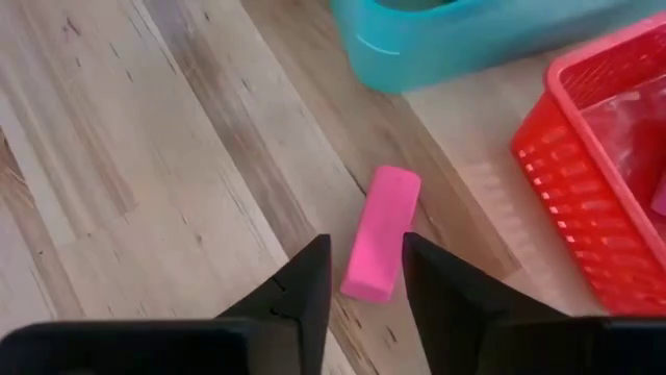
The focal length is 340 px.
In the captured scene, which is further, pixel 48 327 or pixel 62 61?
pixel 62 61

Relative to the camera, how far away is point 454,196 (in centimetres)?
15.8

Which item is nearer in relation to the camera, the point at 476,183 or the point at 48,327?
the point at 48,327

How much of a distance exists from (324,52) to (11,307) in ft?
0.608

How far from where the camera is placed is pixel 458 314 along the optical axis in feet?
0.220

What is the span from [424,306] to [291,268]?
0.035m

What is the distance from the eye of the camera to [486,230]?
6.11 inches

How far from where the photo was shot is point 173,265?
15.1cm

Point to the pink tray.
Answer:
[614,168]

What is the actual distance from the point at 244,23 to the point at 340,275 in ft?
0.454

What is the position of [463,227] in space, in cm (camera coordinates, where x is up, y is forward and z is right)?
(-1.8, 15.5, 5.7)

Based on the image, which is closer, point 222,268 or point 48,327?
point 48,327

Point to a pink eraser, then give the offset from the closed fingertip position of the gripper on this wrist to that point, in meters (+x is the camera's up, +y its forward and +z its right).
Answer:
(382,231), offset (0.000, 0.033, 0.008)

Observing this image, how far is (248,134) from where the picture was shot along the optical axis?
0.164m

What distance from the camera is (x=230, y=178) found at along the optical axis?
0.160 metres

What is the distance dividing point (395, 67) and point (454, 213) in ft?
0.233

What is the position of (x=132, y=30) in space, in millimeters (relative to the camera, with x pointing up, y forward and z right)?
(83, 175, -109)

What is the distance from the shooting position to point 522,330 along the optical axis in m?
0.048

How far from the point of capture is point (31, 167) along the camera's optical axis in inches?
6.30
